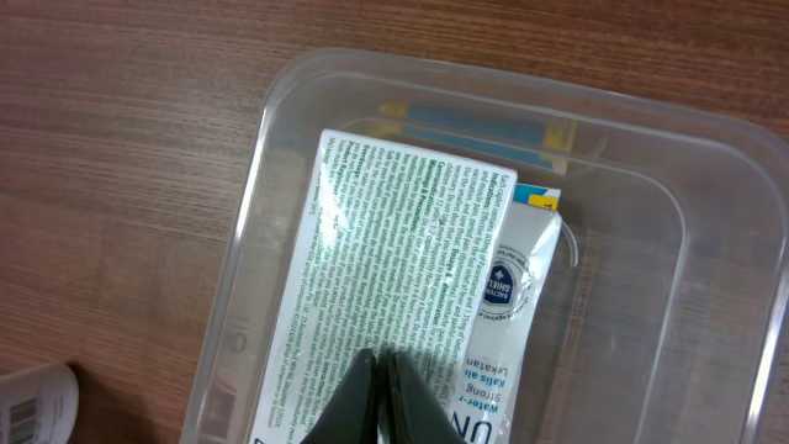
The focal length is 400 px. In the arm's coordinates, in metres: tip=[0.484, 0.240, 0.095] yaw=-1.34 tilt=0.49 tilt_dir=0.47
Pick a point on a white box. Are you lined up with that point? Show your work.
White box: pixel (395, 247)
Spot straight below the gripper: (418, 301)
Gap right in the picture ≈ 0.000 m
Gap up in the picture ≈ 0.028 m
Picture right, in the arm's axes = (cos(yaw), sin(yaw)) = (cos(-1.34), sin(-1.34)) = (0.229, -0.973)
Picture up, in the arm's axes = (-sin(yaw), cos(yaw)) = (0.973, 0.229)
Move = gap right × picture right + gap up × picture up = 0.000 × (0.229, -0.973) + 0.028 × (0.973, 0.229) = (0.027, 0.006) m
Target = tip + move = (0.484, 0.240) + (0.027, 0.006) = (0.511, 0.246) m
Distance to move = √(0.027² + 0.006²) = 0.028 m
Lined up (within 0.02 m)? 0.028 ≥ 0.02, so no
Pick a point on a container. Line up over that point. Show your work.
Container: pixel (494, 84)
Spot straight below the gripper: (418, 301)
Gap right in the picture ≈ 0.038 m
Gap up in the picture ≈ 0.107 m
Picture right, in the arm's axes = (cos(yaw), sin(yaw)) = (cos(-1.34), sin(-1.34)) = (0.229, -0.973)
Picture up, in the arm's axes = (-sin(yaw), cos(yaw)) = (0.973, 0.229)
Move = gap right × picture right + gap up × picture up = 0.038 × (0.229, -0.973) + 0.107 × (0.973, 0.229) = (0.113, -0.012) m
Target = tip + move = (0.484, 0.240) + (0.113, -0.012) = (0.597, 0.228) m
Distance to move = √(0.113² + (-0.012)²) = 0.114 m
Already lined up (within 0.02 m)? 0.114 ≥ 0.02, so no
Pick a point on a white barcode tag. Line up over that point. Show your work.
White barcode tag: pixel (31, 405)
Spot straight below the gripper: (418, 301)
Gap right in the picture ≈ -0.191 m
Gap up in the picture ≈ -0.054 m
Picture right, in the arm's axes = (cos(yaw), sin(yaw)) = (cos(-1.34), sin(-1.34)) = (0.229, -0.973)
Picture up, in the arm's axes = (-sin(yaw), cos(yaw)) = (0.973, 0.229)
Move = gap right × picture right + gap up × picture up = -0.191 × (0.229, -0.973) + (-0.054) × (0.973, 0.229) = (-0.096, 0.173) m
Target = tip + move = (0.484, 0.240) + (-0.096, 0.173) = (0.388, 0.413) m
Distance to move = √((-0.096)² + 0.173²) = 0.198 m
Already lined up (within 0.02 m)? 0.198 ≥ 0.02, so no
